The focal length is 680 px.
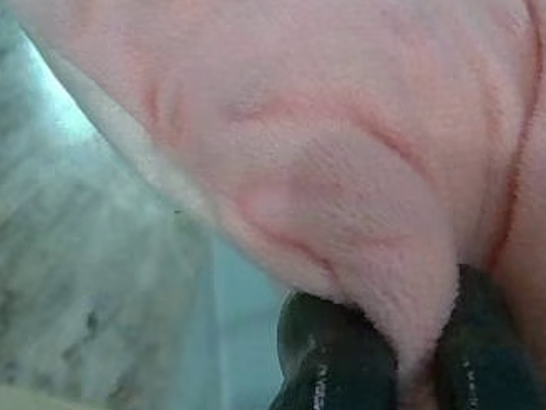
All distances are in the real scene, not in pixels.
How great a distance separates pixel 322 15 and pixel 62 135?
0.928m

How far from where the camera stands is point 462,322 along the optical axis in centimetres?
7.4

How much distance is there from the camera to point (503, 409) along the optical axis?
0.202 feet

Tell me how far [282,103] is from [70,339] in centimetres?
63.2

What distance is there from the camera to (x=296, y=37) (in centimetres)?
9.6

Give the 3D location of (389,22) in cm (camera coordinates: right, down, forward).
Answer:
(1.7, -2.6, 9.9)

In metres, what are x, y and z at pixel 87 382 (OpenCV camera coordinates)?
(-0.170, 0.165, 0.630)

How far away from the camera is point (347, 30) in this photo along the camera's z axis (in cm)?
9.6

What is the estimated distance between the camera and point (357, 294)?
0.077 m

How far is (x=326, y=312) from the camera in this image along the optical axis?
80mm

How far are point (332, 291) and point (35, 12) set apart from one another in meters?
0.072

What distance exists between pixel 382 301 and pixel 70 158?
2.972ft

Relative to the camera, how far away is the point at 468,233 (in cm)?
9.3

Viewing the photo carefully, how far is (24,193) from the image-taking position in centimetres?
85.9

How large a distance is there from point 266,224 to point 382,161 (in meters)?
0.017

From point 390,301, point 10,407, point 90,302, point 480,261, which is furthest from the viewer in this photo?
point 90,302

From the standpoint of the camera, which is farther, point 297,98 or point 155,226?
point 155,226

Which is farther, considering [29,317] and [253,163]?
[29,317]

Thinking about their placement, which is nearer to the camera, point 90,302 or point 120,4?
point 120,4

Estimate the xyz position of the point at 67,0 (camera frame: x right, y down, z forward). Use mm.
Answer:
(-32, -32, 114)

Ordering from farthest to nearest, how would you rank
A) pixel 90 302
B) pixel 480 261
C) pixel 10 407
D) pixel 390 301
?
1. pixel 90 302
2. pixel 10 407
3. pixel 480 261
4. pixel 390 301

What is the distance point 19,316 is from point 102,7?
638mm

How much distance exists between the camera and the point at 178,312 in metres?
0.721
